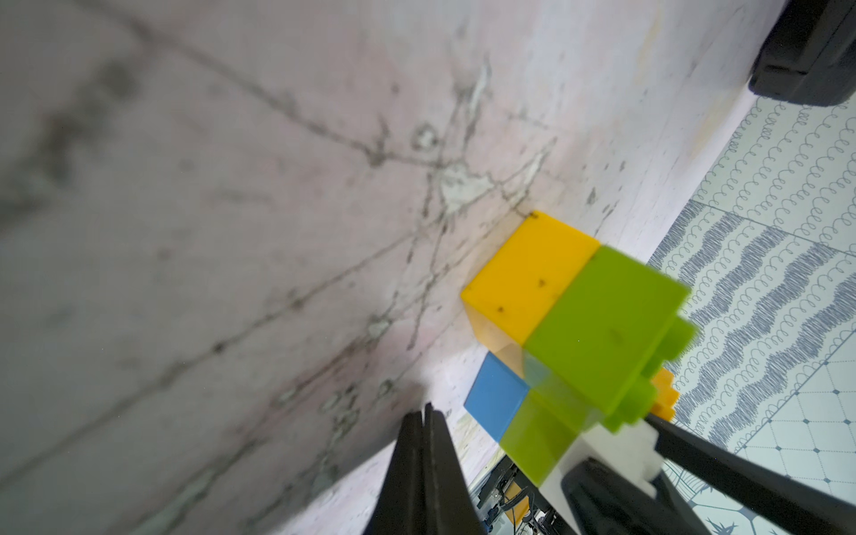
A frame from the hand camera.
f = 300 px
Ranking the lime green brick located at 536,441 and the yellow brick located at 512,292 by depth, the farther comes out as the lime green brick.
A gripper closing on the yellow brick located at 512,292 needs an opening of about 19 millimetres.
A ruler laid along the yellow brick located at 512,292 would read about 32 millimetres.
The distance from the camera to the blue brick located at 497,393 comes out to 118 millimetres.
